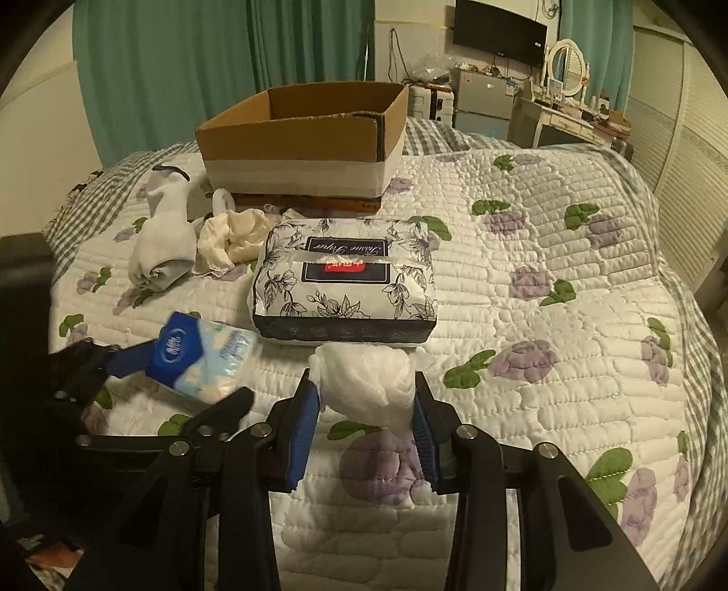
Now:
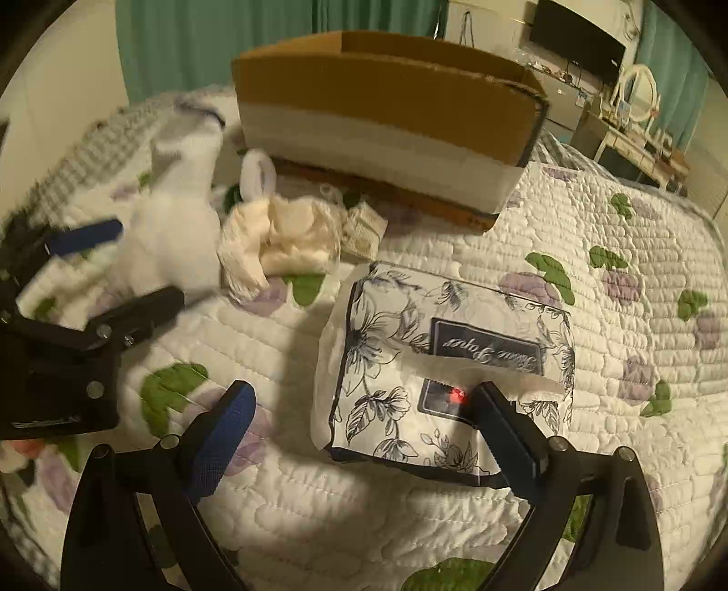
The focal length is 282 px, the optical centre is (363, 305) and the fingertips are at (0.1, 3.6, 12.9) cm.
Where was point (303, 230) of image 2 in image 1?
[249, 229]
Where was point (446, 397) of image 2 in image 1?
[319, 270]
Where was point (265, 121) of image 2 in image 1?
[223, 170]
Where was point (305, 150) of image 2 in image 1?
[251, 185]
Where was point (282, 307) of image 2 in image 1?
[243, 275]
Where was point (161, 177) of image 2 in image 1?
[154, 211]
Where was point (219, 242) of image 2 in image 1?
[196, 240]
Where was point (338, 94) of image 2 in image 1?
[263, 146]
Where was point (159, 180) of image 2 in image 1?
[153, 213]
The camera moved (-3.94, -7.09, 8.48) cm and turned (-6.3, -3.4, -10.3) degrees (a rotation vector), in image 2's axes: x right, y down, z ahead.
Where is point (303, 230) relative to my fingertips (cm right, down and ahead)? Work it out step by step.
Match in image 1: (249, 229)
Lens distortion: too large to triangulate
Estimated depth ≈ 15.2 cm
Right of the camera ≈ -3.4 cm
Down from the camera ≈ -4.2 cm
Offset = (right, down, depth) - fingertips = (-3.4, -4.2, 15.2) - (0.1, 3.6, 12.9) = (-3.5, -7.8, 2.3) cm
Would closing now pinch that exact spot? no
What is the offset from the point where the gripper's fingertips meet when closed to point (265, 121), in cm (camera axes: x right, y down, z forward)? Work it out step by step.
Match in image 1: (223, 170)
Lens distortion: too large to triangulate
Estimated depth ≈ 16.7 cm
Right of the camera ≈ -7.2 cm
Down from the camera ≈ -13.7 cm
Offset = (right, down, depth) - fingertips = (-7.2, -13.7, 16.7) - (0.1, 3.6, 12.9) = (-7.3, -17.3, 3.8) cm
Would closing now pinch that exact spot? no
